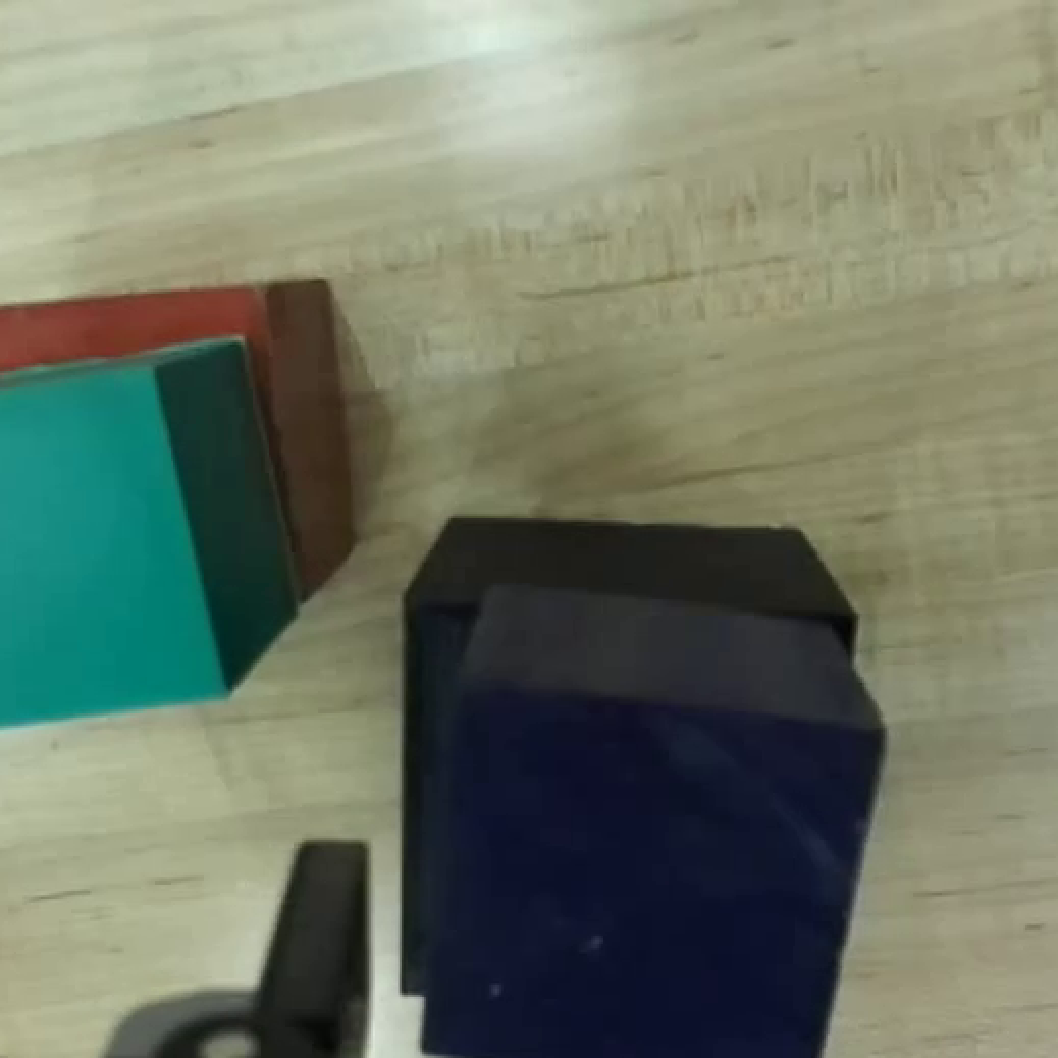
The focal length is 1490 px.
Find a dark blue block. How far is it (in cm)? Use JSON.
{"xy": [651, 900], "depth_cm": 17.3}
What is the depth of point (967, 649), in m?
0.283
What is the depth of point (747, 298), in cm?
26.6
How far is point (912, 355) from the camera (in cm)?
26.7
